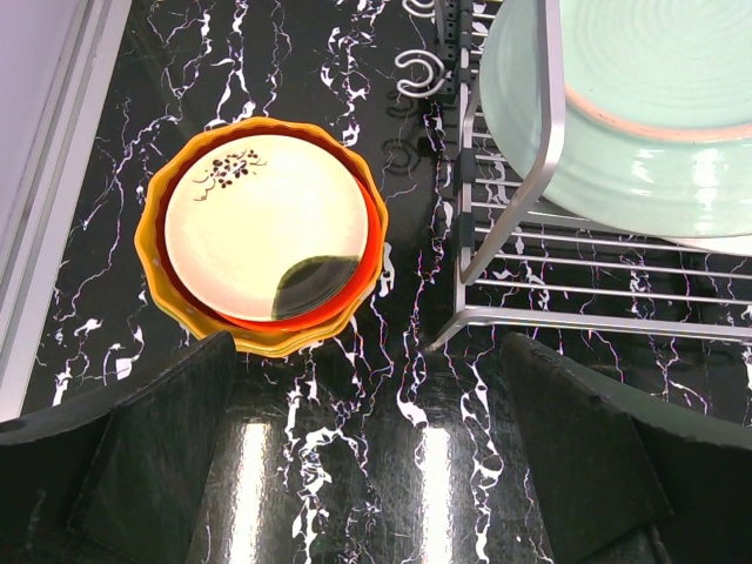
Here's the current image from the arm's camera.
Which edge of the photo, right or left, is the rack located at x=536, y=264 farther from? Left
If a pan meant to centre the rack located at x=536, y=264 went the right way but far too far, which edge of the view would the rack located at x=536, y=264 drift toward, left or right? Left
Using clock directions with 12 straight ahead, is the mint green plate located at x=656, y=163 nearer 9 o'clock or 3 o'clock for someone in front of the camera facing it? 9 o'clock
